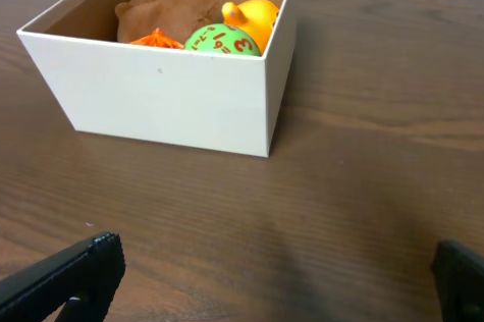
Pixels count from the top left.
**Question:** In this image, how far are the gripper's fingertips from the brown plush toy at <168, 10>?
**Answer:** 291 millimetres

